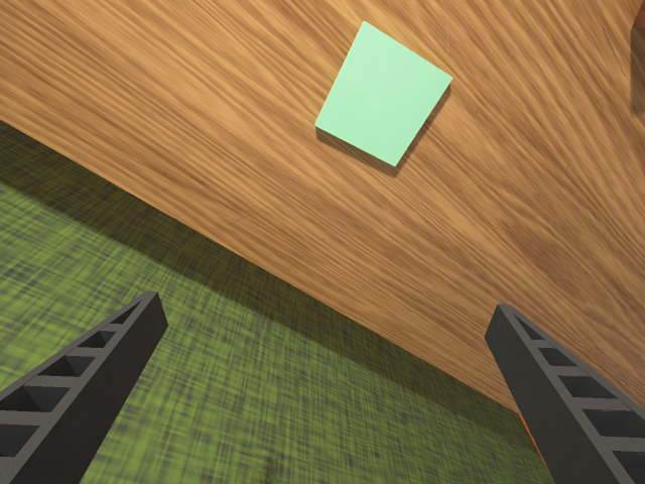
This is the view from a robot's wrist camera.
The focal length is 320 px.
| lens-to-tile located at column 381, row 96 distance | 0.227 m |
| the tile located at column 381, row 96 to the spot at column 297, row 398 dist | 0.368 m |
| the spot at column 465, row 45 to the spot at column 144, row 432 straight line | 0.400 m |
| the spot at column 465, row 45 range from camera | 0.217 m |
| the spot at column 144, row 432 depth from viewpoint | 0.283 m |
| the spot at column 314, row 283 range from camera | 0.333 m |
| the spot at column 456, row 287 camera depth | 0.341 m |
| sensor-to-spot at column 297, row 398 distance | 0.415 m |
